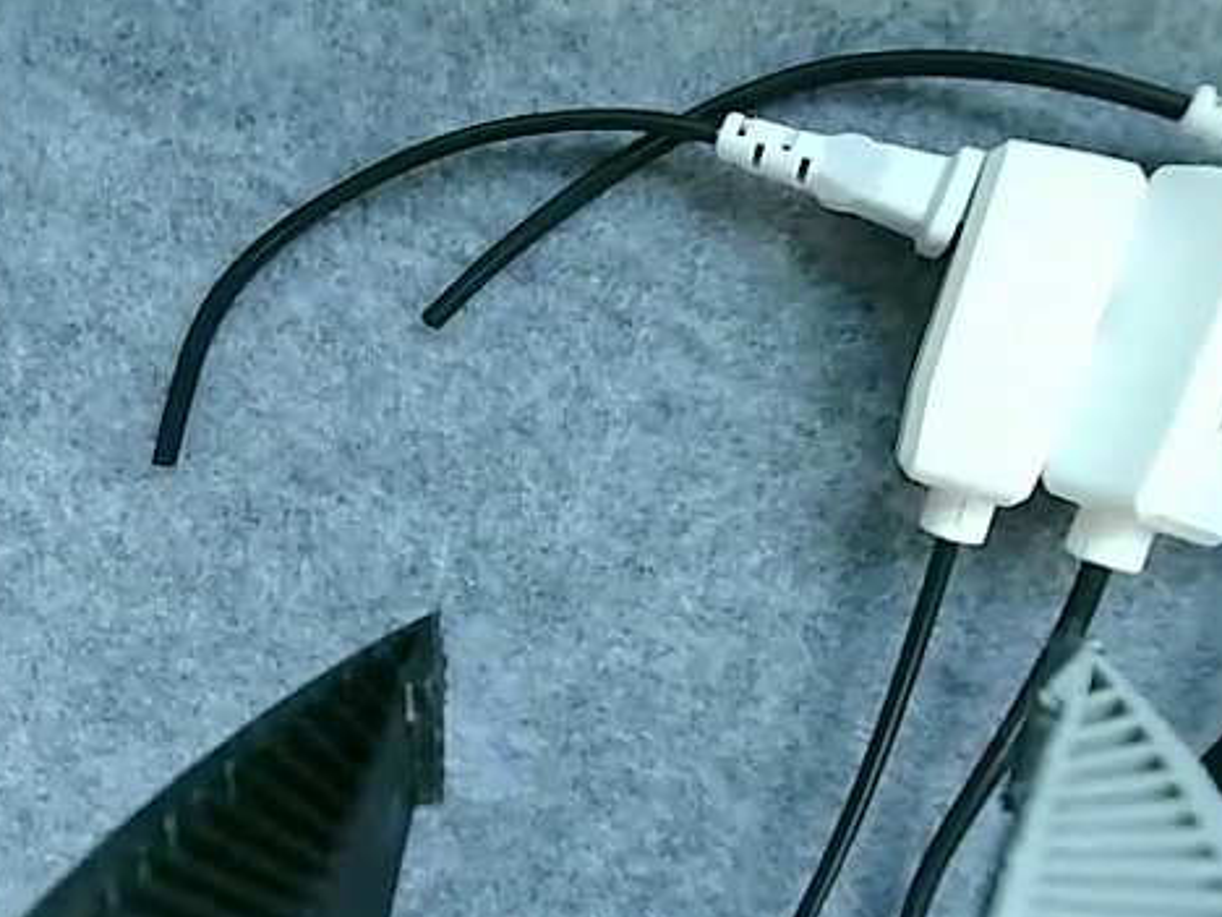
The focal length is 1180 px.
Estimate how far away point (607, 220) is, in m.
0.202
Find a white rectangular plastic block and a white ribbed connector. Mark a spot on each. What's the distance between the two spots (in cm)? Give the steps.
White rectangular plastic block: at (1037, 267), depth: about 16.1 cm
White ribbed connector: at (909, 192), depth: about 16.8 cm
Offset in the image plane: about 1.9 cm
Depth offset = 16.8 - 16.1 = 0.7 cm
Distance = sqrt(offset in the image plane^2 + depth offset^2) = sqrt(1.9^2 + 0.7^2) = 2.0 cm
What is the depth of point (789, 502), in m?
0.200
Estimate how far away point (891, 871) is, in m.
0.202
